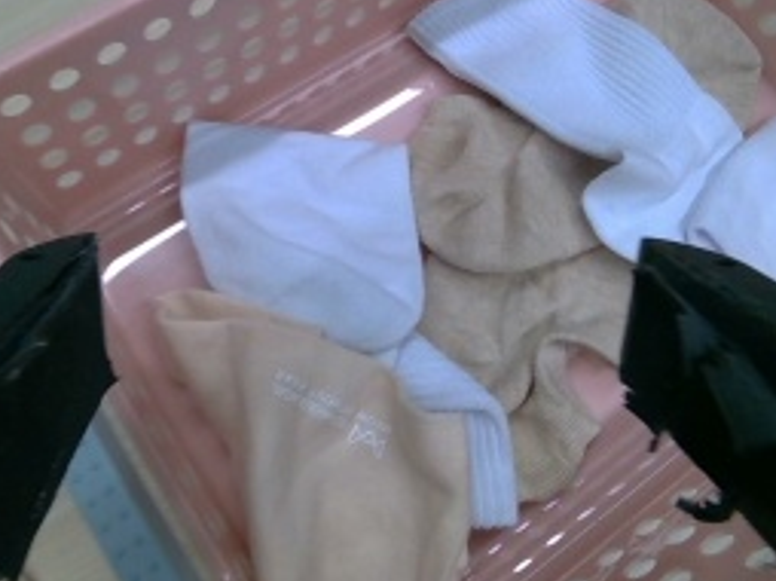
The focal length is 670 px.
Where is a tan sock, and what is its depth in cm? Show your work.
Pixel: (505, 322)
Edges: (524, 274), (536, 497)
Apparent span = sqrt((536 - 524)**2 + (497 - 274)**2) = 223 px
Real span ~ 7.3 cm
Distance = focal length * real span / apparent span = 670 * 7.3 / 223 = 21.9 cm
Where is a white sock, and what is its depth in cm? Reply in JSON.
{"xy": [582, 71], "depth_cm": 25.3}
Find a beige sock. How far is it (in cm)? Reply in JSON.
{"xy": [688, 25], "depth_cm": 26.4}
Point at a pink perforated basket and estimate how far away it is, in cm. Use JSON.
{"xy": [258, 41], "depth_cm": 22.7}
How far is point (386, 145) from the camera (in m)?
0.24
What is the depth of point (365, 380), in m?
0.20
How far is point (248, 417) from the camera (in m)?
0.19
